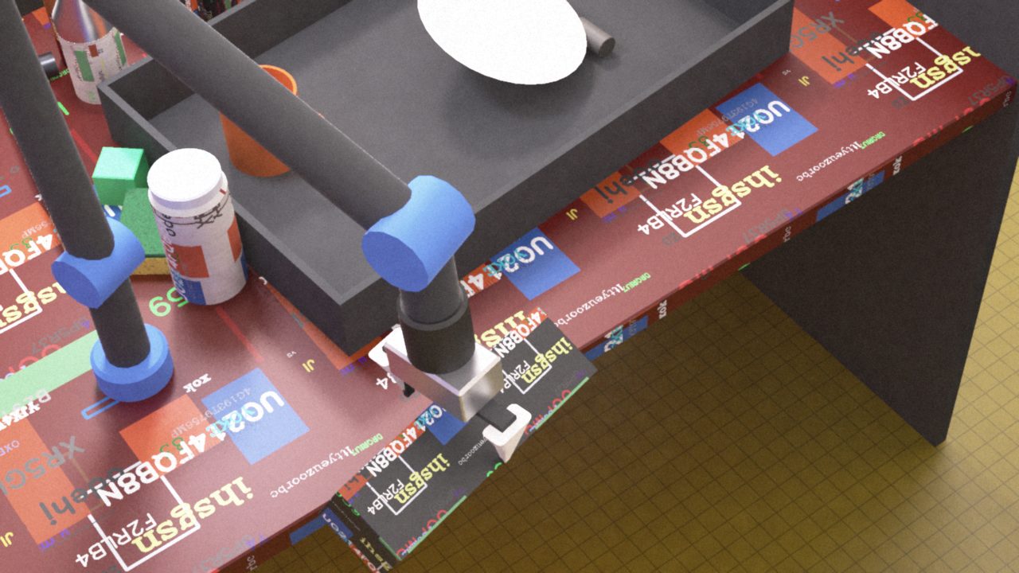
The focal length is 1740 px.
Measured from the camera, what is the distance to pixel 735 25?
1.886 metres

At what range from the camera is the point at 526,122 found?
1.802 metres

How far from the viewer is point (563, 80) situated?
184.1 centimetres

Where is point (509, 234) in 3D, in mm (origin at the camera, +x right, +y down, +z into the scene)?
(0, -50, 1684)

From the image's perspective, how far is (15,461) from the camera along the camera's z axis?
61.16 inches

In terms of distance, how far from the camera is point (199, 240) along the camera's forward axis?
5.208 feet

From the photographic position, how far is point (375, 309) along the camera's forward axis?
5.249ft

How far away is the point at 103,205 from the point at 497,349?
577 millimetres

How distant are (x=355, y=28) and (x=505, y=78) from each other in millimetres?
230

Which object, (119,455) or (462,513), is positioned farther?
(462,513)

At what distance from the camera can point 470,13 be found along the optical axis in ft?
6.022

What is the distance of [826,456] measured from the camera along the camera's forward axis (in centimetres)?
230.4

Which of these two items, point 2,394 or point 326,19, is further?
point 326,19

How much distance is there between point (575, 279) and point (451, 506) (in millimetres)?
413

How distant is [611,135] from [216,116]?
42.5 centimetres

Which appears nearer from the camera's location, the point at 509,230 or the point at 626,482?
the point at 509,230

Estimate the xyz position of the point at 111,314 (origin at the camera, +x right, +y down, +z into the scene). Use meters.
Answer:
(-0.347, 0.025, 1.515)
